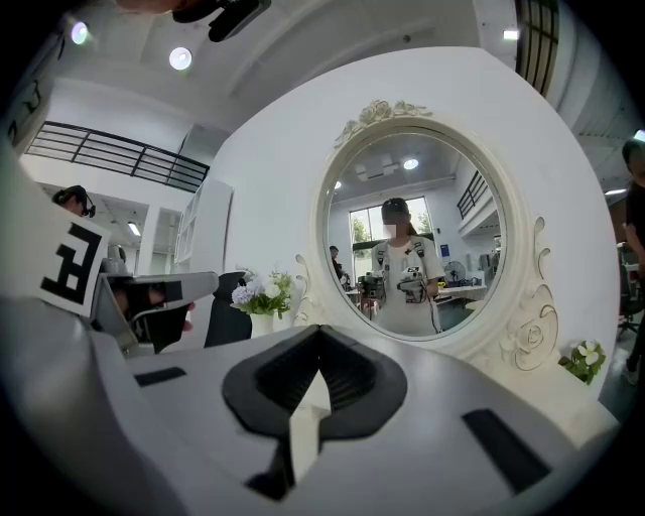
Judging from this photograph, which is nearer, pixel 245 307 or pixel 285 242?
pixel 245 307

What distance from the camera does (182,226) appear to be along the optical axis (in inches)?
50.60

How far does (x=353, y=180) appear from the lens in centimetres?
43.1

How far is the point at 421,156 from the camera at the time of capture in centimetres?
32.9

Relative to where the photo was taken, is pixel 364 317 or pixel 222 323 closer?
pixel 364 317

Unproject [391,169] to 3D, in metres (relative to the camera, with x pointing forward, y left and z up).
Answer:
(0.378, -0.198, 0.238)

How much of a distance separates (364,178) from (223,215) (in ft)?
3.77

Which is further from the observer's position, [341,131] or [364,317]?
[341,131]

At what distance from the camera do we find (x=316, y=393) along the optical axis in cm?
25.8

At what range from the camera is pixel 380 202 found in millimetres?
388

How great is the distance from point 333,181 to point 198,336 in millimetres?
1230

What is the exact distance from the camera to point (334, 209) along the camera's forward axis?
44.4cm

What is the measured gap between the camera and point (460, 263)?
0.850ft

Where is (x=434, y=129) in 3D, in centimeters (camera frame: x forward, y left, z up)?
(27.6, -29.8, 32.7)

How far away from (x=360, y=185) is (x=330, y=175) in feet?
0.32

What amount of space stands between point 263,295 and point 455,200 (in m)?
0.56

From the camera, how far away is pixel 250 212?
0.81m

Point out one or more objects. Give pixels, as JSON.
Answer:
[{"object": "mirror", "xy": [412, 242]}]
